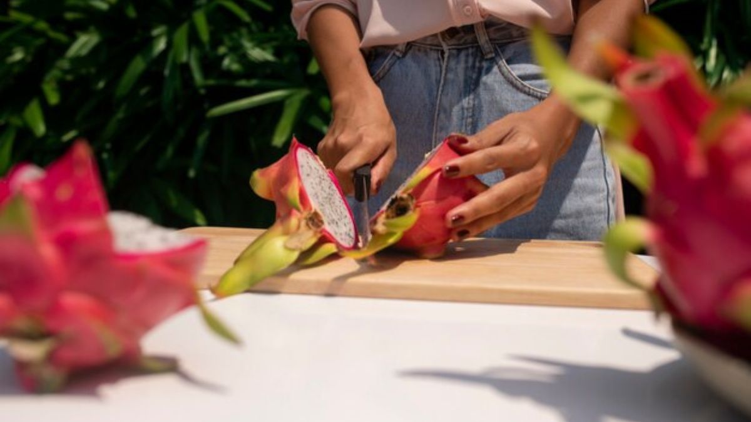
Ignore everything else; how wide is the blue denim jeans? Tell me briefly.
My estimate is 1.0 ft.
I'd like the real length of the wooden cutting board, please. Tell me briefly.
close to 1.2 ft
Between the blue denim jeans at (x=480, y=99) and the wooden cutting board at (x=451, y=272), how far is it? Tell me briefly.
I'd say 1.3 ft.
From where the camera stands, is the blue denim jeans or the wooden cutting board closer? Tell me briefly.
It looks like the wooden cutting board is nearer.
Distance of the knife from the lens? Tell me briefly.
It's 4.3 ft away.
